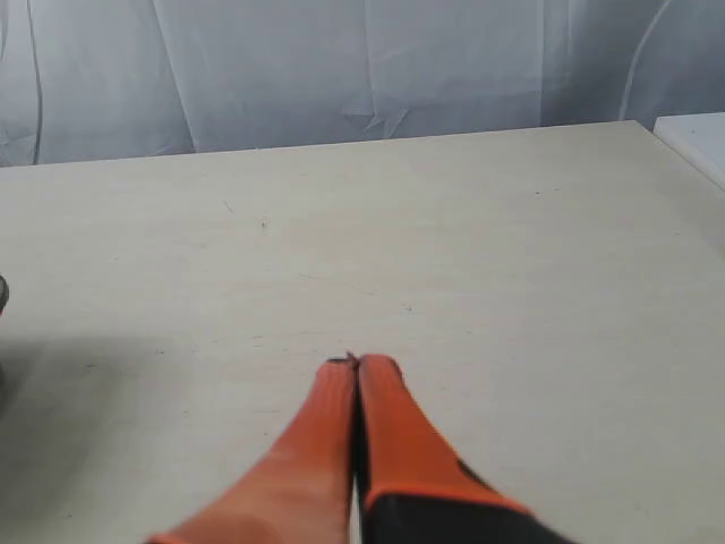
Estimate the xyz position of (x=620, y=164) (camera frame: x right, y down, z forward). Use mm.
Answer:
(277, -89, 601)

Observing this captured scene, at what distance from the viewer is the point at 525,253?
481mm

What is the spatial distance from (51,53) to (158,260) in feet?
1.239

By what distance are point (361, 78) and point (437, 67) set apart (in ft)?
0.321

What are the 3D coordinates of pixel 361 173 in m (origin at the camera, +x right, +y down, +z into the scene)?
(0.001, -0.083, 0.618)

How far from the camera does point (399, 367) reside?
0.382m

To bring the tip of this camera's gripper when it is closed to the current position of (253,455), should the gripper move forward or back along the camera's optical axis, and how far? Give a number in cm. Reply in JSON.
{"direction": "forward", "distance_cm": 21.2}

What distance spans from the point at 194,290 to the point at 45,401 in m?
0.133

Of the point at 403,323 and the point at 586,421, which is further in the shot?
the point at 403,323

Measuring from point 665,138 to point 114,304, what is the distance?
60.7 centimetres

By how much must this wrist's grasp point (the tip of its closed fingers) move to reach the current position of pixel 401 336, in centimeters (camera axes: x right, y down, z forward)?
(3.0, 3.2, 28.6)

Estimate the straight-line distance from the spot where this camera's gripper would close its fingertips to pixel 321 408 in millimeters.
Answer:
29

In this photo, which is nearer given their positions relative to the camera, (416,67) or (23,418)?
(23,418)

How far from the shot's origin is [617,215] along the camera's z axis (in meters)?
0.521

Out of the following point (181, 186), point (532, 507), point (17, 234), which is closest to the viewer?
point (532, 507)

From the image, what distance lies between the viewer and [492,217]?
0.531 meters

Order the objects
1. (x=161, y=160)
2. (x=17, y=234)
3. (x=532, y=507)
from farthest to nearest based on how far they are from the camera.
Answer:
(x=161, y=160), (x=17, y=234), (x=532, y=507)

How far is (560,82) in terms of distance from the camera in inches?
28.80

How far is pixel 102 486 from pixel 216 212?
0.300 meters

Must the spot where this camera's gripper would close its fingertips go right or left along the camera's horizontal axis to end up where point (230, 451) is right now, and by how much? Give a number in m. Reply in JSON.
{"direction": "left", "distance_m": 0.077}

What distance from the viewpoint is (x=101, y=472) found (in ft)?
1.079

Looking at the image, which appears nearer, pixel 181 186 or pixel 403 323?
pixel 403 323

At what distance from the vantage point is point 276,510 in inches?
2.55

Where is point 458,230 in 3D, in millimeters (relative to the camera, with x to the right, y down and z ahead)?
(90, -16, 515)

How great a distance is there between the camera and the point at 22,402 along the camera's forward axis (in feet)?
1.231

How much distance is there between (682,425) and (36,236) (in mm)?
563

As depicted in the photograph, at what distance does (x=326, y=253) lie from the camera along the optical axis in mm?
498
